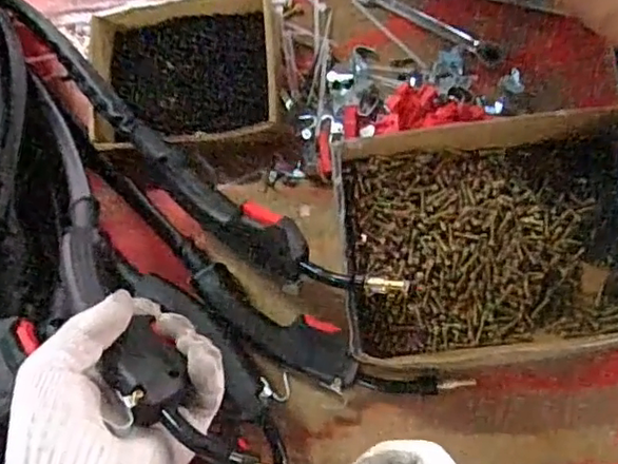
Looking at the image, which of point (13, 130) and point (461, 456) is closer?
point (461, 456)

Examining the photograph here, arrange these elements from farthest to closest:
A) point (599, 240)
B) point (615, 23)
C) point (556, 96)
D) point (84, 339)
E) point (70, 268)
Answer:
point (556, 96)
point (599, 240)
point (615, 23)
point (70, 268)
point (84, 339)

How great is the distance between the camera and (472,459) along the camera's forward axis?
0.535 metres

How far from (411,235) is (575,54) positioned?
0.745 feet

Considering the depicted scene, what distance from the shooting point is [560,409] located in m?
0.534

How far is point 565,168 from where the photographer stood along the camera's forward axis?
0.564m

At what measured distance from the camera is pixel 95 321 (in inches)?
15.16

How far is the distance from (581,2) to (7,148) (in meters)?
0.489

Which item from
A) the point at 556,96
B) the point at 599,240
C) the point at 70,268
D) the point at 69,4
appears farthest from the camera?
the point at 69,4

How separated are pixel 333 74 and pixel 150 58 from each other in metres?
0.181

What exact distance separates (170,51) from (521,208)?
1.203ft

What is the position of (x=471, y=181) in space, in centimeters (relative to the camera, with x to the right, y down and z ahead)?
(14.2, -4.3, 56.5)

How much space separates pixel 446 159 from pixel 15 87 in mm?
395

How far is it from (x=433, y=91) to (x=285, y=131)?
13.8cm

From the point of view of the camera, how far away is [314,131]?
0.602 meters

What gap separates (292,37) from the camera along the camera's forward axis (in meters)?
0.639

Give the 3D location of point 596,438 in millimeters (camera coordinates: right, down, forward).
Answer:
(240, 172, 523)

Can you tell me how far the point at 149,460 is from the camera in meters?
0.360

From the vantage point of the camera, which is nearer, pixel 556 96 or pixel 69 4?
pixel 556 96

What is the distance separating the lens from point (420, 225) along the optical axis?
0.567 m

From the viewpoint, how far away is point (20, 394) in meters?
0.357

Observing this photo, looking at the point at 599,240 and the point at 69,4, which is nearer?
the point at 599,240

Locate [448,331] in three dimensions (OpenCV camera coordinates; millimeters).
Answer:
(120, 85, 548)
